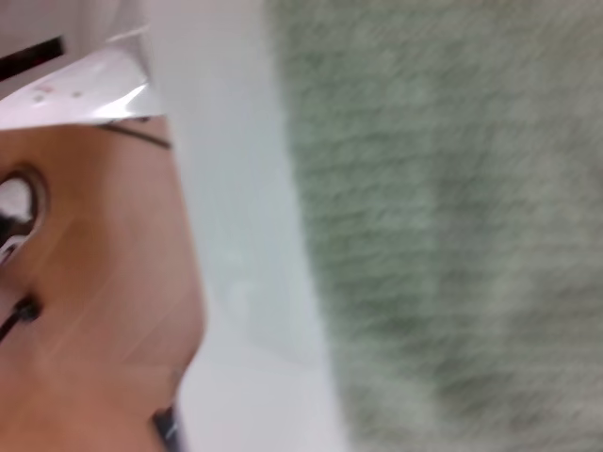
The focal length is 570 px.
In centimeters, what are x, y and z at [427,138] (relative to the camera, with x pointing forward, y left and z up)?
(17.6, -3.7, 2.7)

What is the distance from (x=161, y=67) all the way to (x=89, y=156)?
0.953 m

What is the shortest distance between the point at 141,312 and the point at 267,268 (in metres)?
1.056

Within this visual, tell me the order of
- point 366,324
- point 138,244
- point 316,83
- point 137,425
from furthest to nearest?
point 137,425 > point 138,244 > point 366,324 > point 316,83

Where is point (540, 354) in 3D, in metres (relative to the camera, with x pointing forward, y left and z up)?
(0.206, -0.083, -0.046)

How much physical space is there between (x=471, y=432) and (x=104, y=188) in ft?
3.221

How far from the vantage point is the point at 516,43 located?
6.29 inches

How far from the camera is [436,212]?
18.6cm

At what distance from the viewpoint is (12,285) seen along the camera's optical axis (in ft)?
4.049

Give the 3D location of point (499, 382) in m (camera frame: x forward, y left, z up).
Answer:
(0.215, -0.072, -0.058)

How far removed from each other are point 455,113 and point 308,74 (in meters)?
0.046

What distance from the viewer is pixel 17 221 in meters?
1.129

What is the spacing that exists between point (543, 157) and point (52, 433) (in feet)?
4.988

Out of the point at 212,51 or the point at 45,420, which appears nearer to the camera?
the point at 212,51

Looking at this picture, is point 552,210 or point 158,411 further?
point 158,411

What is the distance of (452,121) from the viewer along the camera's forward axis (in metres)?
0.172

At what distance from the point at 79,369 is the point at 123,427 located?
0.603 ft

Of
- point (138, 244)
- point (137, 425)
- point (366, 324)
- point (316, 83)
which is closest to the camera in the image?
point (316, 83)

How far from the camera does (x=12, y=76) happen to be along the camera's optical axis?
19.32 inches

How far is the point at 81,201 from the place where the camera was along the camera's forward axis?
1108mm

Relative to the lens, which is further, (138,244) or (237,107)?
(138,244)

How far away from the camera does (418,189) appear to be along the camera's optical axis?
18.4cm

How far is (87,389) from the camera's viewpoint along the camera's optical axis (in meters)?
1.326
